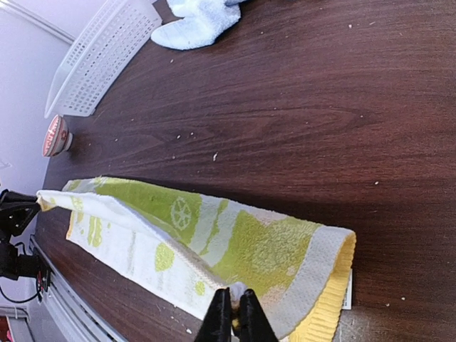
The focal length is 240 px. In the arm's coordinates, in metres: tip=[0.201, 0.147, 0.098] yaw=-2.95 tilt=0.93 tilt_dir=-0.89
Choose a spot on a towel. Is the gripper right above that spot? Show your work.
Towel: at (201, 247)
Spot straight below the gripper: (235, 298)
Offset right in the picture ≈ -0.088 m
Offset up in the picture ≈ 0.028 m
Picture right, in the arm's axes = (cos(yaw), sin(yaw)) = (cos(-2.95), sin(-2.95)) = (-0.982, -0.190)
Picture up, in the arm's axes = (-sin(yaw), cos(yaw)) = (0.190, -0.982)
Move = offset right × picture right + offset up × picture up = -0.088 × (-0.982, -0.190) + 0.028 × (0.190, -0.982) = (0.092, -0.011) m
Goal = tip + move = (0.201, 0.147) + (0.092, -0.011) = (0.293, 0.136) m
Distance to move = √(0.092² + (-0.011)²) = 0.093 m
Lined up (within 0.02 m)? 0.093 ≥ 0.02, so no
